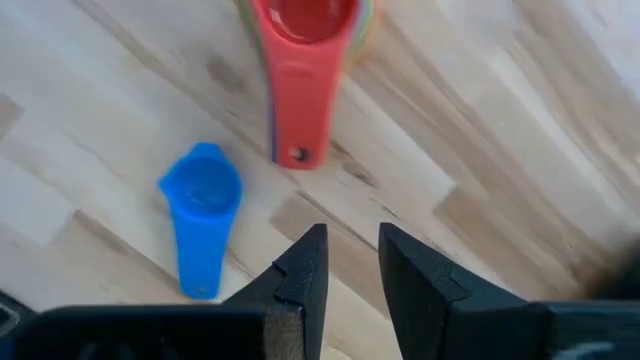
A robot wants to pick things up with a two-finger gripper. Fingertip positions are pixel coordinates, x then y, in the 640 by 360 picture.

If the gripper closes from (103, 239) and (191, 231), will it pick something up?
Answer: No

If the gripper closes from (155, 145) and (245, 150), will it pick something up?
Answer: No

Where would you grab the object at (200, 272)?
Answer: [[166, 226], [252, 220]]

